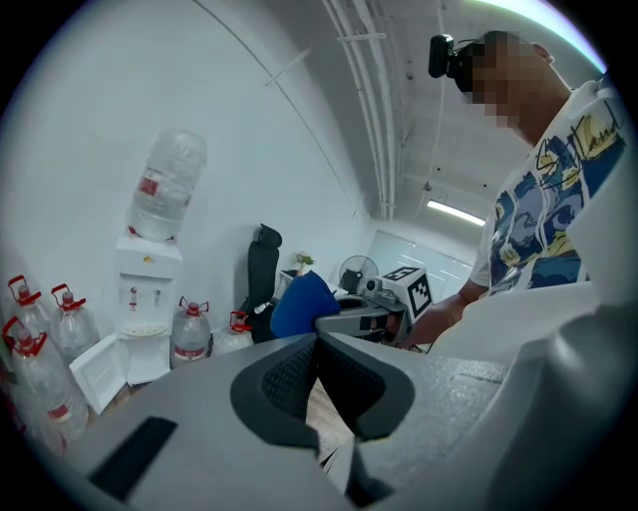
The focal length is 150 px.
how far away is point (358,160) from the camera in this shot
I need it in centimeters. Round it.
231 cm
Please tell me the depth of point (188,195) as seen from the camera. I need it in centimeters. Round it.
55 cm
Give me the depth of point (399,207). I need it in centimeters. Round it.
373 cm
